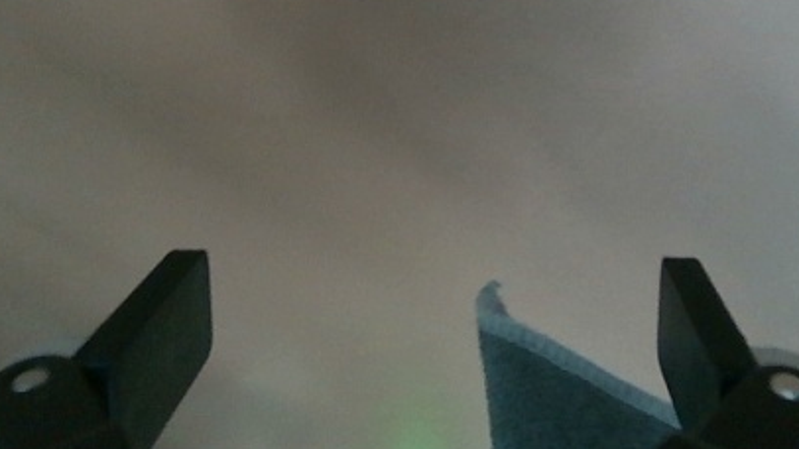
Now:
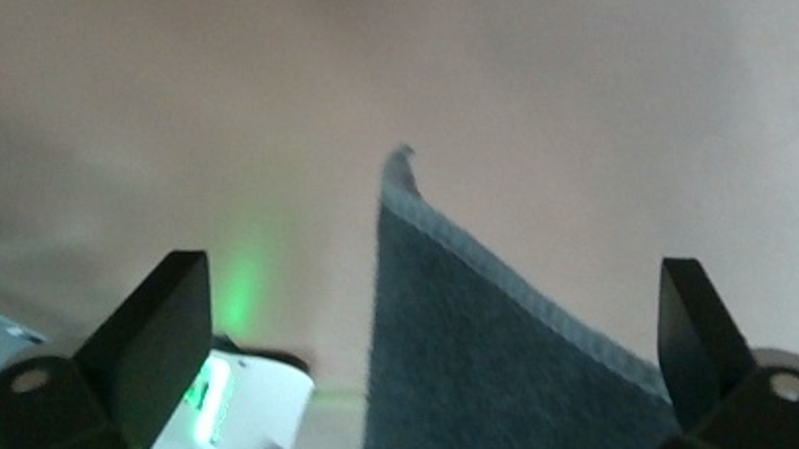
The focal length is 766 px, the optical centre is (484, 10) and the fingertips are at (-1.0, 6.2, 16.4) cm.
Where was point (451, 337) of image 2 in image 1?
[550, 424]
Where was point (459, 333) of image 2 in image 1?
[557, 420]
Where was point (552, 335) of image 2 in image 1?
[635, 412]
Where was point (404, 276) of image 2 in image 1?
[504, 381]
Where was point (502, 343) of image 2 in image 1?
[594, 424]
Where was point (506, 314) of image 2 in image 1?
[593, 399]
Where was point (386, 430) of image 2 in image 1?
out of view
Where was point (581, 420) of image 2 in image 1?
out of view
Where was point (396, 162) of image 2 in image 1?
[486, 294]
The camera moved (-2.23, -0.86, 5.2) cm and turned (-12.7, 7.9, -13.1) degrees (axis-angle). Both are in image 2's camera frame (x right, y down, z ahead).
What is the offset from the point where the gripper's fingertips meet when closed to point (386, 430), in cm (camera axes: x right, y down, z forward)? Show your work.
In image 1: out of view, so can't triangulate
Estimated depth ~ 20.1 cm
Right of the camera = (x - centre x) * depth / focal length = (386 - 484) * 20.1 / 766 = -2.6 cm
Down from the camera = (y - centre y) * depth / focal length = (430 - 10) * 20.1 / 766 = 11.0 cm
From the fingertips = (right, down, depth) - fingertips = (-2.6, 11.0, 20.1) - (-1.0, 6.2, 16.4) = (-1.6, 4.8, 3.7) cm
Would closing now pinch that exact spot? no
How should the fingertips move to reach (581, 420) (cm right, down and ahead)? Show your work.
In image 1: out of view, so can't triangulate
Estimated depth ~ 18.1 cm
Right of the camera = (x - centre x) * depth / focal length = (581 - 484) * 18.1 / 766 = 2.3 cm
Down from the camera = (y - centre y) * depth / focal length = (420 - 10) * 18.1 / 766 = 9.7 cm
From the fingertips = (right, down, depth) - fingertips = (2.3, 9.7, 18.1) - (-1.0, 6.2, 16.4) = (3.3, 3.5, 1.7) cm
Would closing now pinch that exact spot? no
